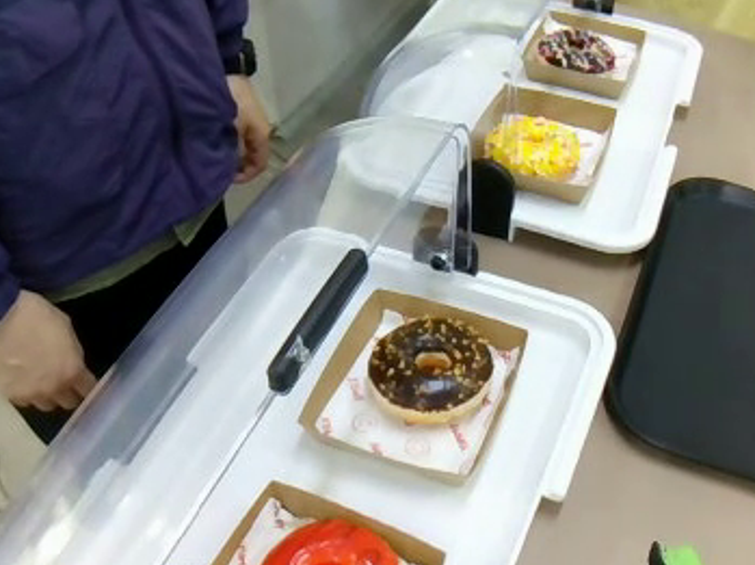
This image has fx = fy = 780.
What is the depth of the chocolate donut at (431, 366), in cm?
57.2
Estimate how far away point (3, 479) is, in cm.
158.3
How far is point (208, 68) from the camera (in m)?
0.695
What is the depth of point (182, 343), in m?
0.584
